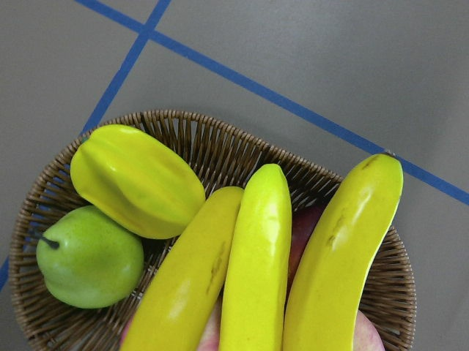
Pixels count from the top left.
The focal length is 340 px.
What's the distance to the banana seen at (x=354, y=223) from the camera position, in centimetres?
19.5 cm or so.
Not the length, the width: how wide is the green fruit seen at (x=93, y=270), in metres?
Maybe 0.072 m.
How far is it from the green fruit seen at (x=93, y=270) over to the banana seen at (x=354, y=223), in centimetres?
Straight line: 16.9 cm.
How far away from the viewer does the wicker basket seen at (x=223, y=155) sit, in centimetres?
Looks like 28.2 cm.
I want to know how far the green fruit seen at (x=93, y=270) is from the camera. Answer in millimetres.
Maybe 224 mm.
